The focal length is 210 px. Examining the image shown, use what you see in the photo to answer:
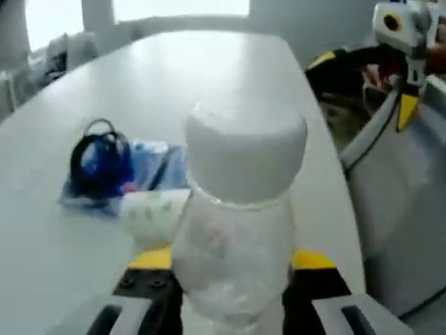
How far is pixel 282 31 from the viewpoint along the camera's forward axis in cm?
183.0

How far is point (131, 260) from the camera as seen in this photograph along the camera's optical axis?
0.685 ft

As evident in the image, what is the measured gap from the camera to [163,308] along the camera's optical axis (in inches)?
2.57

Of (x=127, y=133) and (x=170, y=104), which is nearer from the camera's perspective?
(x=127, y=133)

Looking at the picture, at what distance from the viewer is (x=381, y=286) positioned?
172mm

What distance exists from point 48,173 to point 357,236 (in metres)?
0.527

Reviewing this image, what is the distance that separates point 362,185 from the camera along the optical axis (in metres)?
0.279

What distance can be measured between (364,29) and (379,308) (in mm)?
2628

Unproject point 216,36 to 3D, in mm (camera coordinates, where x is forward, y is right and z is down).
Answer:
(1378, -54, -1000)

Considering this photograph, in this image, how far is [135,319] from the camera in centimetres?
5.2

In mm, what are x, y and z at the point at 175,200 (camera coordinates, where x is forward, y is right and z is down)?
(204, -47, 33)

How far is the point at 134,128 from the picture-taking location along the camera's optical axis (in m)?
0.403

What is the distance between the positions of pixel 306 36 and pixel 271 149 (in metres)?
2.413

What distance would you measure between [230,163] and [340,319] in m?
0.062

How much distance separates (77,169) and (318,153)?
411 mm

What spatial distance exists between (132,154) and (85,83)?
2.111ft

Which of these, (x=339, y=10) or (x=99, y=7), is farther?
(x=99, y=7)

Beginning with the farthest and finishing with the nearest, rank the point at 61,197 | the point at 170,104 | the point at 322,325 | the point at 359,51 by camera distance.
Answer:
1. the point at 170,104
2. the point at 61,197
3. the point at 359,51
4. the point at 322,325

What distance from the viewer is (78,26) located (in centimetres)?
200.4

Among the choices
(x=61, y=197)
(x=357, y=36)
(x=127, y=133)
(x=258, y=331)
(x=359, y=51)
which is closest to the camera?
(x=258, y=331)

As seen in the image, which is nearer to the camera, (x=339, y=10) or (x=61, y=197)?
(x=61, y=197)

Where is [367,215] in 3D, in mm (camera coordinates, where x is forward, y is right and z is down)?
(249, 212, 73)

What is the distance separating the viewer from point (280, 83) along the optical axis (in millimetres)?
608
